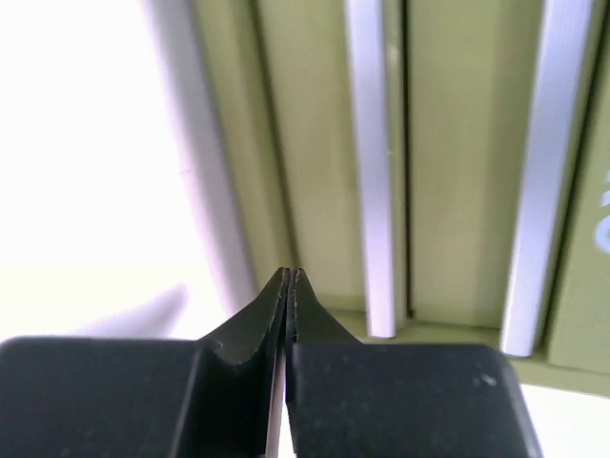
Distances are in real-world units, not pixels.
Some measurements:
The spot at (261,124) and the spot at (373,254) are 0.077m apart.
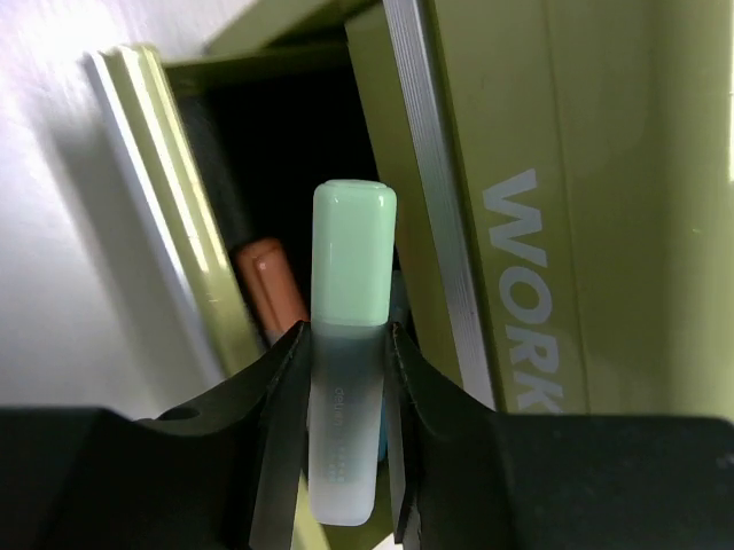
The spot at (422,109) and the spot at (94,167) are 0.149m apart.
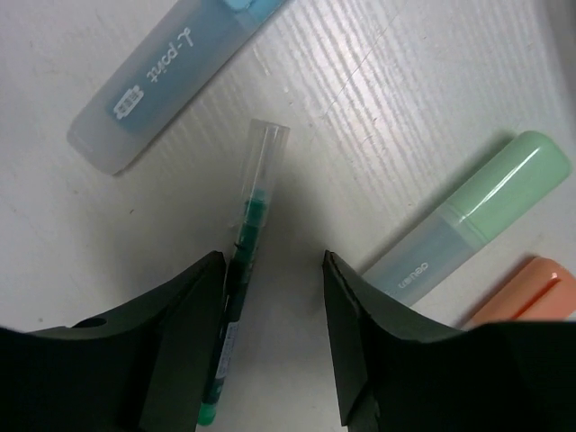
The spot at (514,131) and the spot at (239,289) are 0.127m apart.
